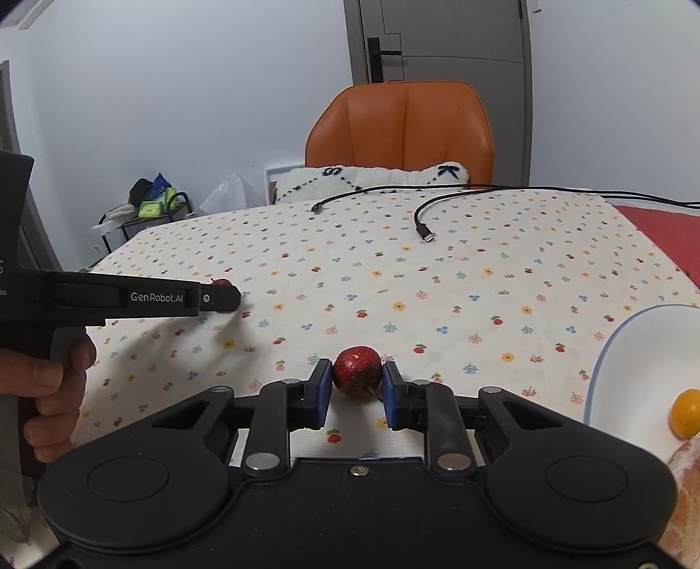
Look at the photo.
**Is the distance from the camera to point column 259, row 111 smaller than the distance from the camera to the white bowl @ column 630, row 350?**
no

**Is the distance from the camera to point column 532, row 345 smaller than the distance from the camera to point column 411, row 110?**
yes

**Is the distance from the camera to point column 257, row 137 smaller than the distance from the camera to point column 470, row 92?**
no

**Is the distance from the camera to point column 198, row 361 smaller than the distance from the camera to point column 247, row 117?**
yes

**Q: distance between point column 198, row 361 and point column 532, row 345?**
Point column 198, row 361 and point column 532, row 345 sit about 21.5 cm from each other.

**how far is it point column 257, row 137 to the white bowl @ column 630, row 350**
distance from point column 257, row 137 to the white bowl @ column 630, row 350 is roughly 171.4 cm

